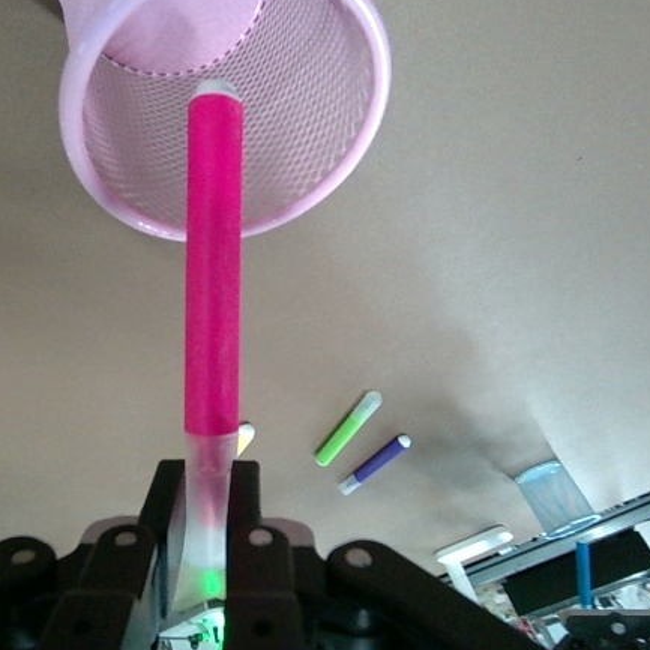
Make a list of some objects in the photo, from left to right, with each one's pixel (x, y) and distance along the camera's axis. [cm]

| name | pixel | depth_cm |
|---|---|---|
| yellow marker | [246, 433] | 51.9 |
| green marker | [368, 404] | 54.3 |
| purple marker | [397, 445] | 64.6 |
| clear plastic container | [548, 488] | 91.2 |

